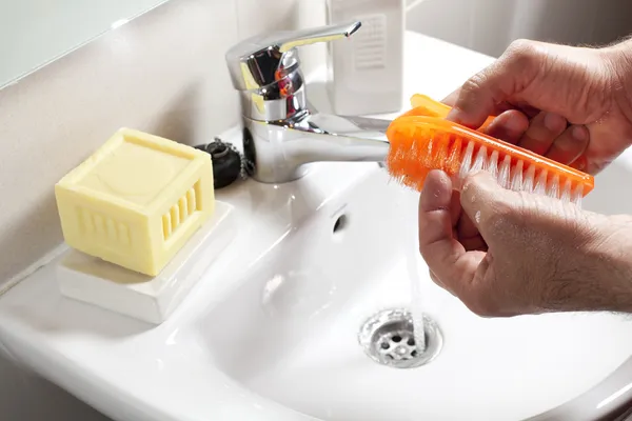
I want to know how far the faucet lever handle at pixel (276, 53) is from the brush handle at pixel (442, 113). Measure in inches. Leave out the unit.
4.3
Quick check: how far is the white soap dish at pixel (147, 287) from the bar of soap at pixel (135, 200), in inches? Leave out the unit.
2.0
In the actual world, the orange scrub brush at pixel (473, 156) is how far from the surface at (585, 345), in inches? Leave out the unit.
7.3
